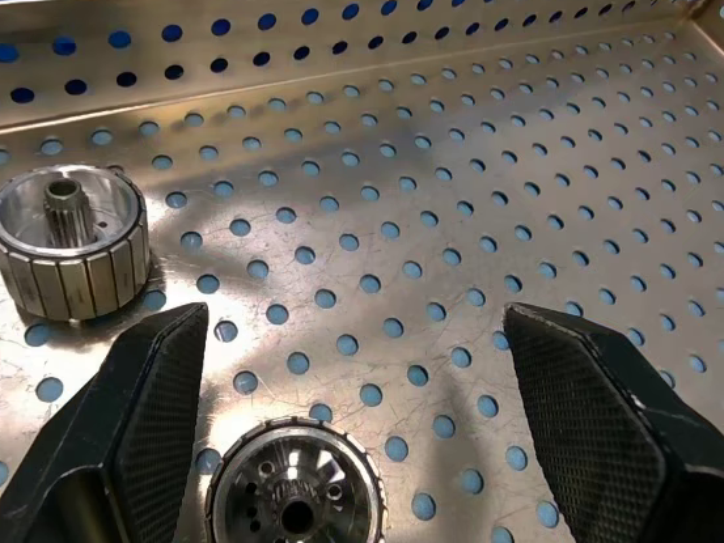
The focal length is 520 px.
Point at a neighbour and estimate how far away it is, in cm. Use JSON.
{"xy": [67, 242], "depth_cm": 12.2}
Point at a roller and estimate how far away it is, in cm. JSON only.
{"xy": [295, 507], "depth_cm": 10.7}
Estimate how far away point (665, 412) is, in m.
0.064
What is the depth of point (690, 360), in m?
0.167
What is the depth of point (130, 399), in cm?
6.7
